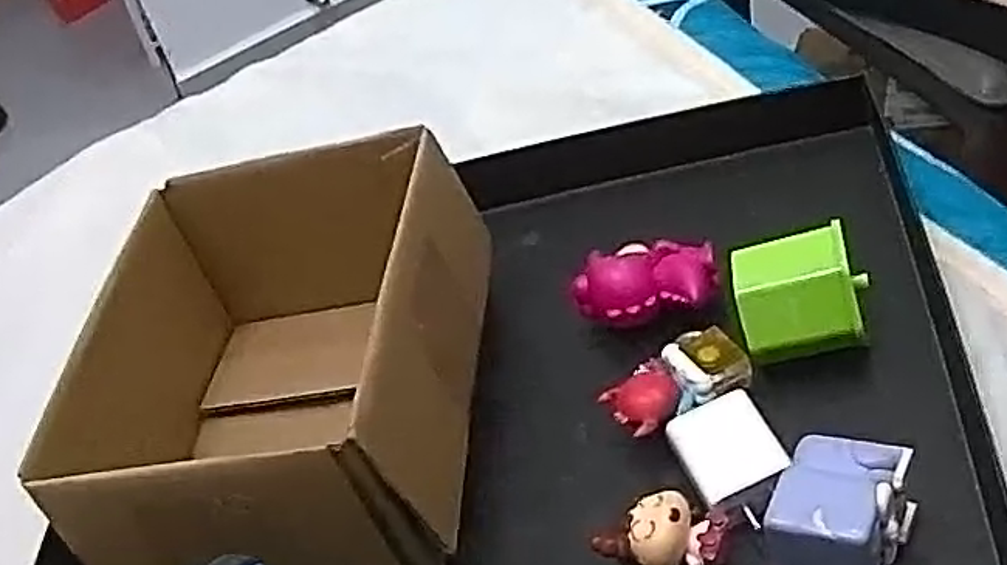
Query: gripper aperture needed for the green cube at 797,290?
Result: 5.5 centimeters
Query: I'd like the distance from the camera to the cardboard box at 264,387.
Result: 55.2 centimeters
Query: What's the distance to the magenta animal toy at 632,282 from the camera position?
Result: 52.0 centimeters
